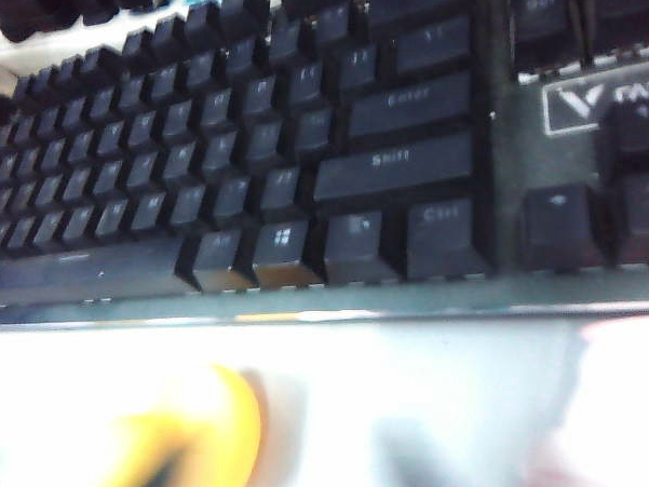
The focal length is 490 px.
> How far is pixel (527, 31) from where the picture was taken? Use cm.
13.0 cm.
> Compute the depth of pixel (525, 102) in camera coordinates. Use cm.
That's 13.6 cm.
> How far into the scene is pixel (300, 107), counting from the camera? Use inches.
Looks like 6.4 in.
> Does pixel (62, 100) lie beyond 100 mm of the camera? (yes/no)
yes
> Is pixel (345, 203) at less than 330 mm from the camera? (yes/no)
yes
